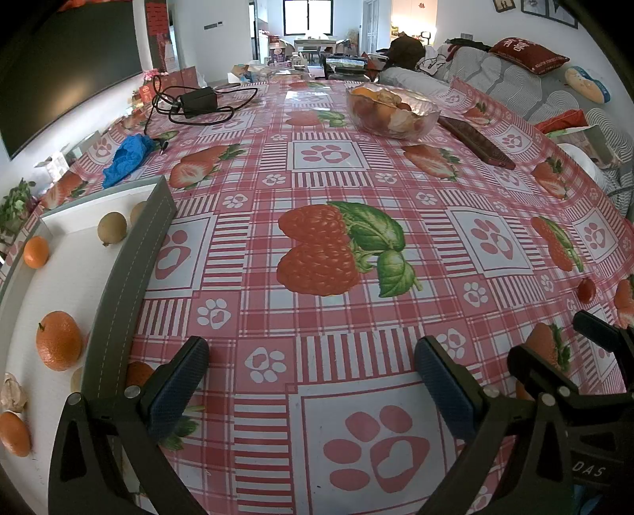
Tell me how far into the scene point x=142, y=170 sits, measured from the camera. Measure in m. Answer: Looks like 0.231m.
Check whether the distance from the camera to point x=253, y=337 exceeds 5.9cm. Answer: yep
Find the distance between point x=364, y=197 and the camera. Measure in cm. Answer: The camera is 18.1cm from point x=364, y=197.
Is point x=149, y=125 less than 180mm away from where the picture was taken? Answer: nope
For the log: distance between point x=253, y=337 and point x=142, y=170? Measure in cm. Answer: My estimate is 26.6cm.
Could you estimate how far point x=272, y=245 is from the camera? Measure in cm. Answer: Point x=272, y=245 sits about 15.2cm away.
